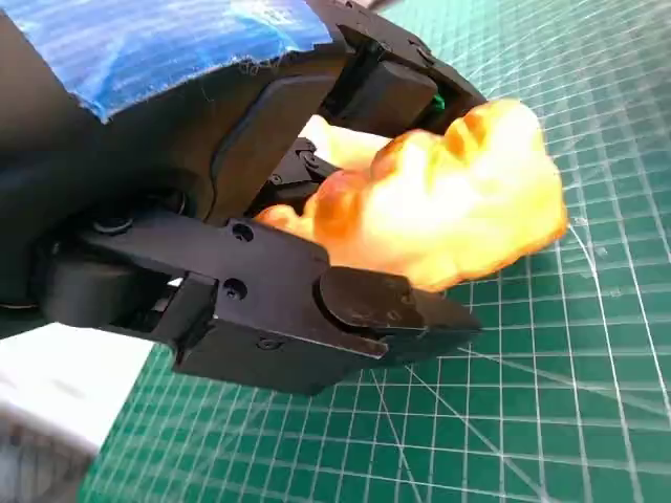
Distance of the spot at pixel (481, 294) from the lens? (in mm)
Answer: about 143 mm
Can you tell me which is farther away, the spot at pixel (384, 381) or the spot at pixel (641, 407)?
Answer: the spot at pixel (384, 381)
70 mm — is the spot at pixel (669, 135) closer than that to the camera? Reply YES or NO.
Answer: NO
